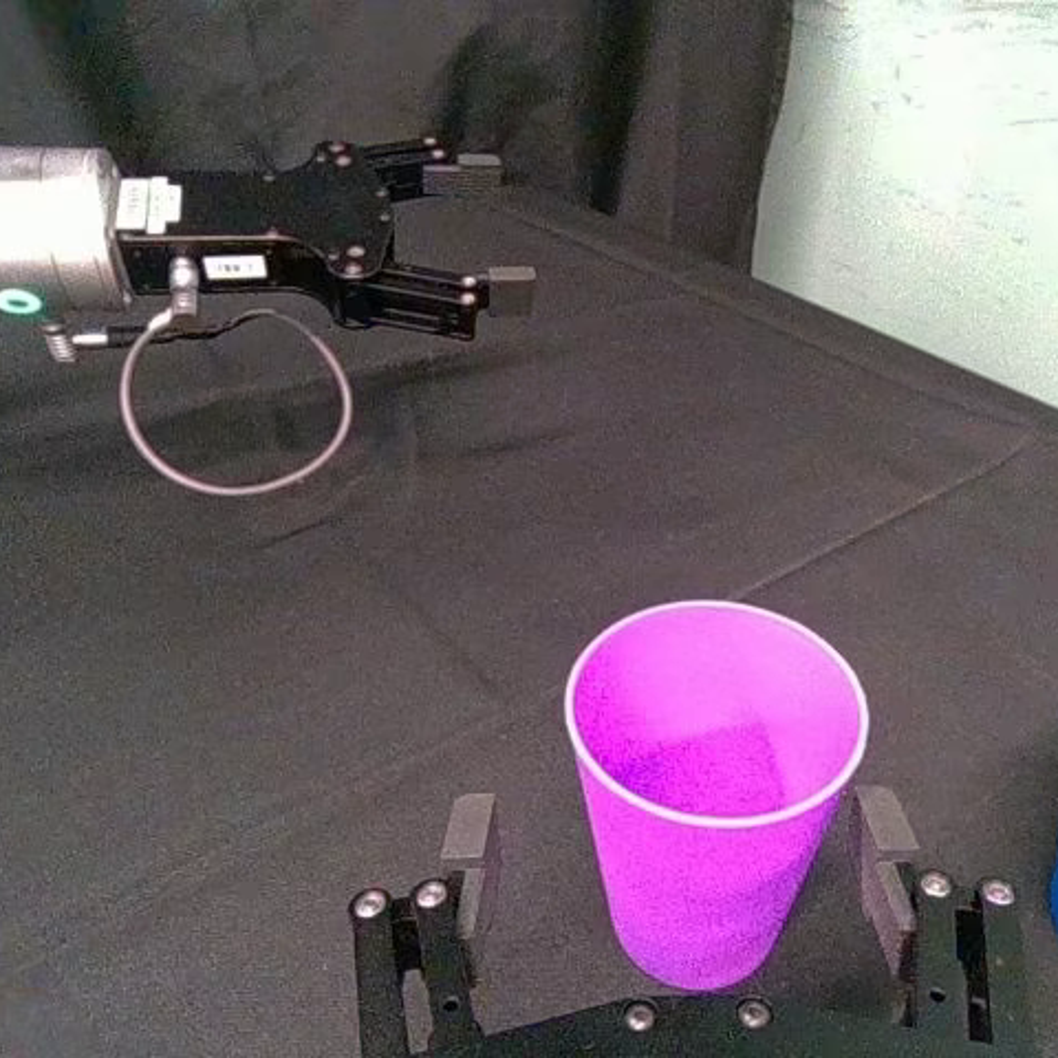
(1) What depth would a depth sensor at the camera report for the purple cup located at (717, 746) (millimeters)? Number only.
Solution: 231
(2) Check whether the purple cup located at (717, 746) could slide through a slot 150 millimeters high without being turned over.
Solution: yes
